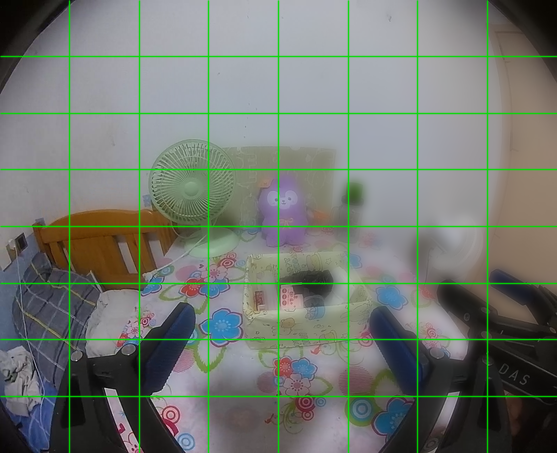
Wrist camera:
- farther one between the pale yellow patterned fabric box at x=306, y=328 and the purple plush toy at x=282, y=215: the purple plush toy
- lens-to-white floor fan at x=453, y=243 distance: 65.5 cm
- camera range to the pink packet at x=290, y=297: 35.9 cm
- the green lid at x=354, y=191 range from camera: 59.7 cm
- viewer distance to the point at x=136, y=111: 49.6 cm
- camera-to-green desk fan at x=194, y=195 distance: 45.2 cm
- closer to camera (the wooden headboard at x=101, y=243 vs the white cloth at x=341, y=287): the white cloth
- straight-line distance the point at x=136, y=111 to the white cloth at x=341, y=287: 80.5 cm
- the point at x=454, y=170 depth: 71.9 cm
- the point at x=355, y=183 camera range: 60.2 cm
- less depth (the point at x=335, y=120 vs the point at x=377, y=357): the point at x=377, y=357
